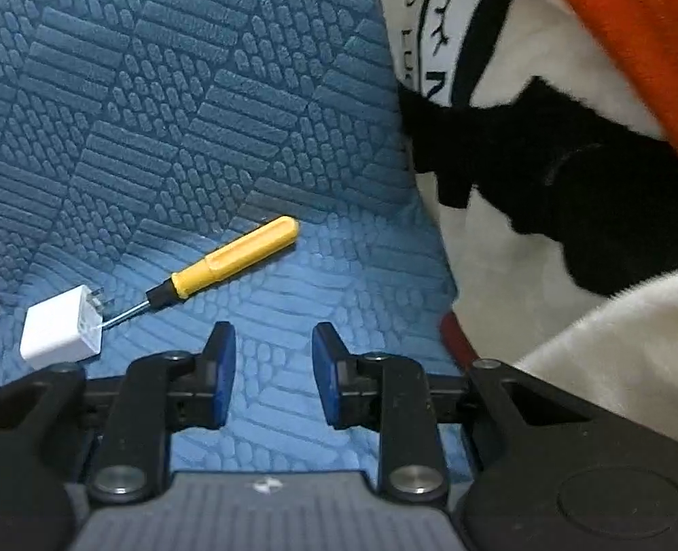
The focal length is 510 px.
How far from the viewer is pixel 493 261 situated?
0.220m

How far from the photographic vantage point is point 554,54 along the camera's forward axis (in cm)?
16.2

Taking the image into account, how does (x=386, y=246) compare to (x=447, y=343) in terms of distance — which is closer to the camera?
(x=447, y=343)

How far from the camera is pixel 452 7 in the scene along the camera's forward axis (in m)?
0.253

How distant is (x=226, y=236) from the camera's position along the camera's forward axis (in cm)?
36.6

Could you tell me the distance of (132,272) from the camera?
0.366 meters

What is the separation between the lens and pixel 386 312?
300mm

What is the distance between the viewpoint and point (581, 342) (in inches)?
5.45

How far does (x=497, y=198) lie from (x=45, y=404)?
0.590 feet

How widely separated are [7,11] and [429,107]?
26.9cm

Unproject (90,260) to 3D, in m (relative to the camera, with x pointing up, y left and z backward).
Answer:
(0.008, 0.192, -0.358)

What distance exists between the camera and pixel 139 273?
0.365m

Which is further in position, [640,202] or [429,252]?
[429,252]

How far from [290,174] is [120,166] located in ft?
0.388

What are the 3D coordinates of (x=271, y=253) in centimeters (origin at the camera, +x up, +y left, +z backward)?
(1.5, 4.7, -35.3)

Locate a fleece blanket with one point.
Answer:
[622,78]

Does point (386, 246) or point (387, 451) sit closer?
point (387, 451)

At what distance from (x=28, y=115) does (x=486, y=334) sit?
31.1cm
